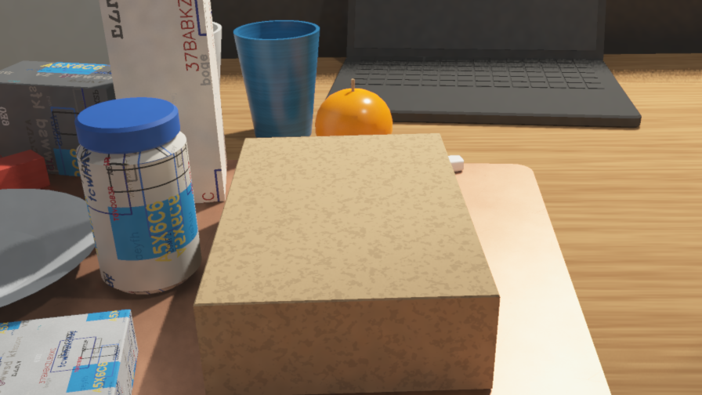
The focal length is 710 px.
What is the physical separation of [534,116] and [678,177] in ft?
0.490

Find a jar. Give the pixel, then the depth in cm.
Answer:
[139, 193], 39.6 cm

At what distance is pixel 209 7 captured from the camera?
54.0cm

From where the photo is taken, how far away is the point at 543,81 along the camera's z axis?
0.758m

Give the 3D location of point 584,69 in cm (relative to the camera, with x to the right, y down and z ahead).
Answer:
(26.0, -14.3, 79.6)

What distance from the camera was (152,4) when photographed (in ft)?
1.554

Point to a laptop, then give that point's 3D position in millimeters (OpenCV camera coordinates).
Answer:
[486,62], at (158, -158, 833)

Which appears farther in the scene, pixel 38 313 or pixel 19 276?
pixel 19 276

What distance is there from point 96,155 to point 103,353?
0.374 feet

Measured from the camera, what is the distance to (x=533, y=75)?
2.553 ft

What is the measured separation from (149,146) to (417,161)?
17.0 centimetres

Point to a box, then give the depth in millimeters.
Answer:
(345,273), 345 millimeters

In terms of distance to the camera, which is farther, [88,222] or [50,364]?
[88,222]

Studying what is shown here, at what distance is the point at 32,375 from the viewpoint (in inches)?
12.69

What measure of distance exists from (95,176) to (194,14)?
14.5 cm

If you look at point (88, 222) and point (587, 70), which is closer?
point (88, 222)

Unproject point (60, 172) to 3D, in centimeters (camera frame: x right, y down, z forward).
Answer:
(-24.1, -2.1, 59.2)

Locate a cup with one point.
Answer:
[279, 75]

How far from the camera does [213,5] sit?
37.39 inches

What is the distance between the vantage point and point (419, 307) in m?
0.327

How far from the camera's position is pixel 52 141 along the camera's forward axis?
58.0 centimetres
